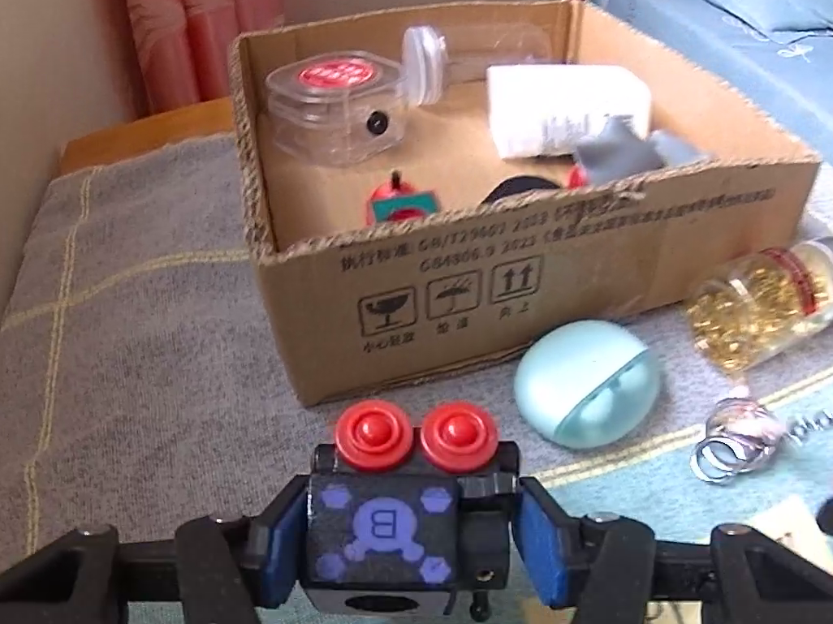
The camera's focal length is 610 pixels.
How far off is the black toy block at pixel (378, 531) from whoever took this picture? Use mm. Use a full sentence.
The black toy block at pixel (378, 531) lies at roughly 127 mm from the camera.
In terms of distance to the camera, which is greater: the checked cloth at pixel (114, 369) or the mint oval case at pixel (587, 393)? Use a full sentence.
Comparing the mint oval case at pixel (587, 393) and the checked cloth at pixel (114, 369), the more distant object is the checked cloth.
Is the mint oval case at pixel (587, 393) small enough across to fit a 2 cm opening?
No
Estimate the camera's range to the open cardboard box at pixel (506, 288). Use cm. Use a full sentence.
The open cardboard box at pixel (506, 288) is at a depth of 22.2 cm.
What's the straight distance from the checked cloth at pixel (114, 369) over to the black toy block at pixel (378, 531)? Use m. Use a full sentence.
distance from the checked cloth at pixel (114, 369) to the black toy block at pixel (378, 531) is roughly 0.181 m
